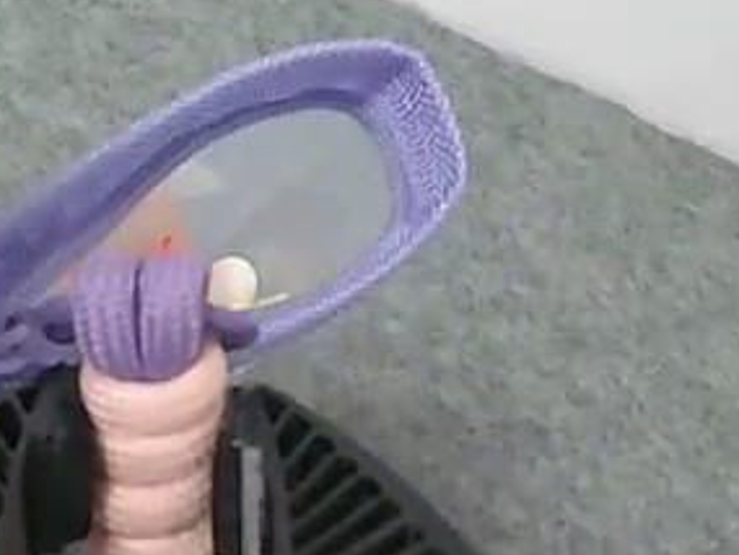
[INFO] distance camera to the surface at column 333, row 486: 10.8 cm
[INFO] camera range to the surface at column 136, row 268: 10.3 cm
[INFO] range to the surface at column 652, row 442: 44.9 cm
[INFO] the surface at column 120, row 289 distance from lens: 10.1 cm
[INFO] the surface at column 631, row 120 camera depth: 55.5 cm
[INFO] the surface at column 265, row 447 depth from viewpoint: 10.9 cm
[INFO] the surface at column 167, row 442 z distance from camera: 10.7 cm
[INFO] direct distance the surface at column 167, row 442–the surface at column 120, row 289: 1.5 cm
